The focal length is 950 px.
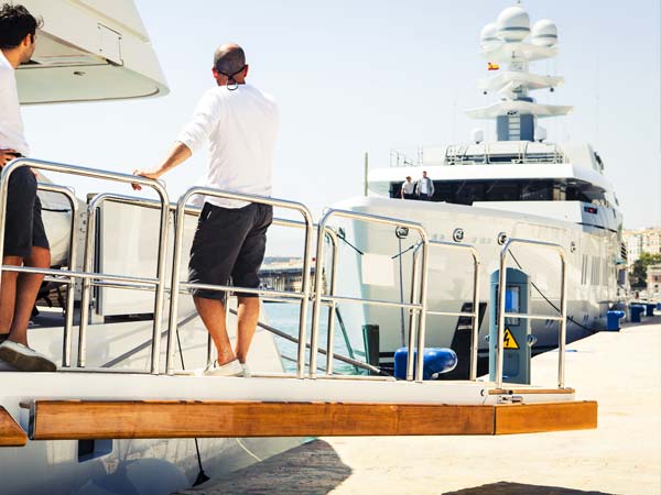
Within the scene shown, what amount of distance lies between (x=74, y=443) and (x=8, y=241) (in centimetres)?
163

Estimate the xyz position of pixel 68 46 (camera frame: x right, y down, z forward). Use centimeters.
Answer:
(-163, -125, 594)

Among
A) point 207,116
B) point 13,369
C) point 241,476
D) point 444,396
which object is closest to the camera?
point 13,369

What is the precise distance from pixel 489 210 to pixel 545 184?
4217 millimetres

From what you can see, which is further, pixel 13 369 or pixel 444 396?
pixel 444 396

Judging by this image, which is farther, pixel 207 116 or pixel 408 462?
pixel 408 462

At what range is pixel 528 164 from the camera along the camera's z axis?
22734 millimetres

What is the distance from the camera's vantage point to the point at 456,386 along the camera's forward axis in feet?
18.2

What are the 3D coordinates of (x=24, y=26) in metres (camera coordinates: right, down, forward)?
(-1.26, -0.91, 3.92)

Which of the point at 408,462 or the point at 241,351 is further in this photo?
the point at 408,462

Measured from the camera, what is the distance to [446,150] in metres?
23.6

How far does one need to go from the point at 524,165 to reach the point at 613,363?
7339 mm

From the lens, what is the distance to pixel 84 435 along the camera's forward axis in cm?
387

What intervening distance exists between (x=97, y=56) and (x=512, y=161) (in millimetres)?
18253

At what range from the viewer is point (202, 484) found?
6156 millimetres

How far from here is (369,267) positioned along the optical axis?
5391 millimetres

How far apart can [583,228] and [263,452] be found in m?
16.3

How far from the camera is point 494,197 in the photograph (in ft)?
73.8

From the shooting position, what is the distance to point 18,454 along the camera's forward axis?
15.3ft

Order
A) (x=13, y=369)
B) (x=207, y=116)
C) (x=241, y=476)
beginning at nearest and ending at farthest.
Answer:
(x=13, y=369) → (x=207, y=116) → (x=241, y=476)

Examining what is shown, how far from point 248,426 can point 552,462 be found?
3.83 meters

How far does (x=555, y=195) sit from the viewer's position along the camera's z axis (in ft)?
73.3

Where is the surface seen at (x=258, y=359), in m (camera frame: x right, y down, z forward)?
(-0.55, 0.85, 7.27)
